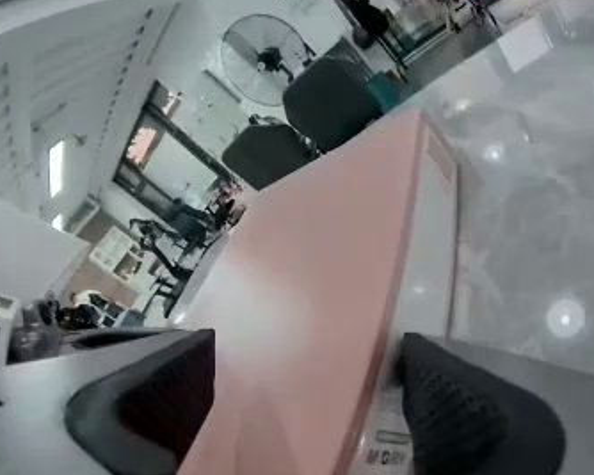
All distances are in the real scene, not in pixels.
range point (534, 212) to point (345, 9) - 115.6 inches.
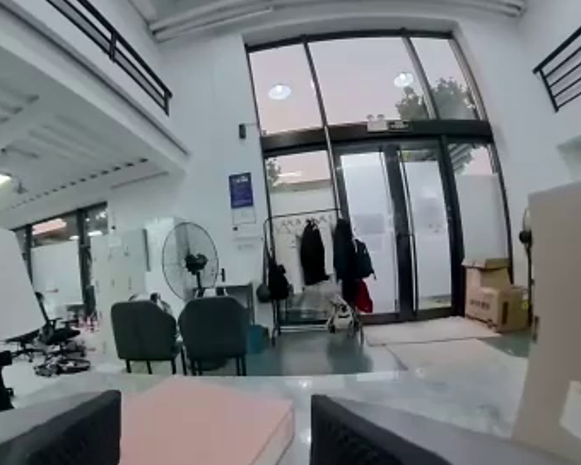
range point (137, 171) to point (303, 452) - 154.8 inches.
